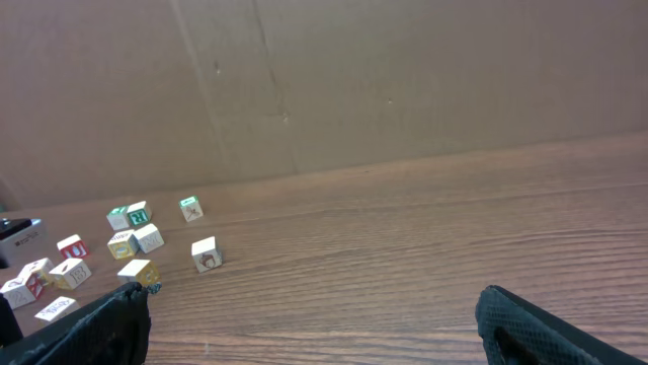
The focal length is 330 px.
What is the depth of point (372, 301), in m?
0.33
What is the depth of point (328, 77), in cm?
56.4
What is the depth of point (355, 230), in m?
0.44
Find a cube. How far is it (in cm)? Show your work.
Pixel: (206, 251)
Edges: (201, 240), (211, 268)
Size in the image = √((211 - 201)² + (268 - 240)²) = 30 px
True size ≈ 3.8 cm
Distance from the camera = focal length × true size / size in the image = 330 × 3.8 / 30 = 41.8 cm
